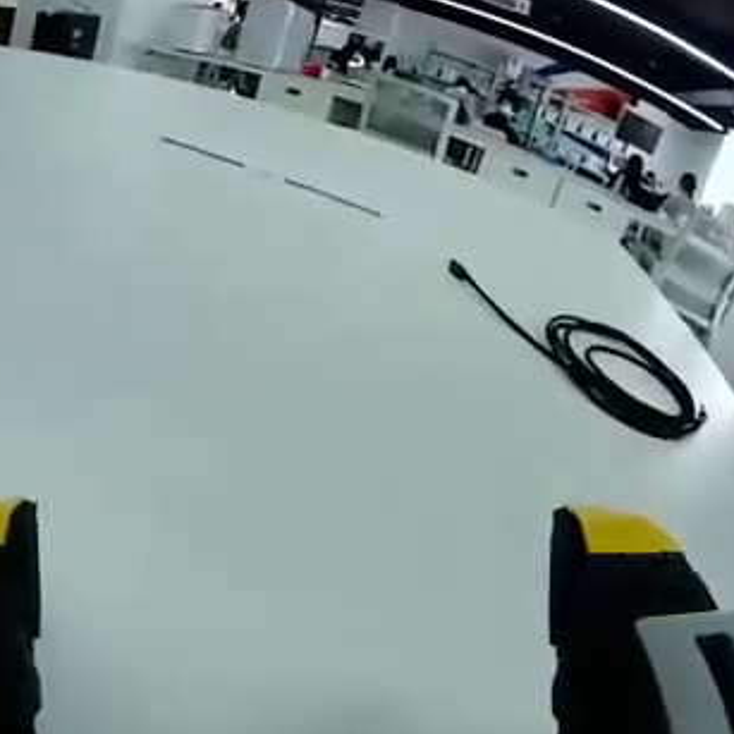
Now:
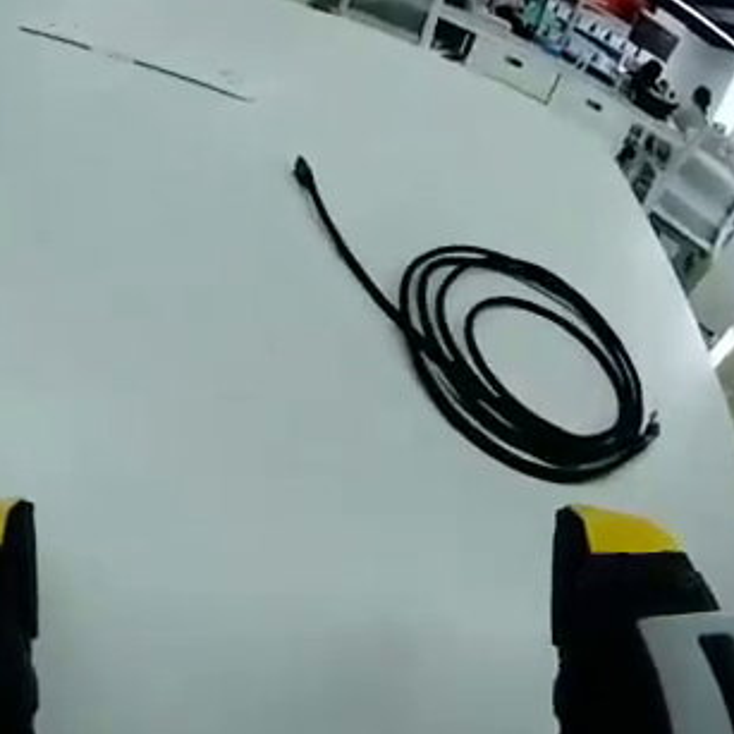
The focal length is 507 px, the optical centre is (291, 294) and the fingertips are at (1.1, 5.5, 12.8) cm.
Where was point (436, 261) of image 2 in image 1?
[556, 325]
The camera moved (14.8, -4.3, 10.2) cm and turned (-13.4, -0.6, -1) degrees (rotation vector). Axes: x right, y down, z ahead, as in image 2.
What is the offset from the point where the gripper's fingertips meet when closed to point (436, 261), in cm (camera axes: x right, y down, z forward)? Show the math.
Same point in image 1: (556, 325)
Lens distortion: too large to triangulate
Depth: about 27.6 cm
Right of the camera: about 8.1 cm
Down from the camera: about -1.8 cm
From the fingertips = (right, down, depth) - fingertips = (8.1, -1.8, 27.6) - (1.1, 5.5, 12.8) = (7.0, -7.3, 14.8) cm
Is that point where the fingertips would close? no
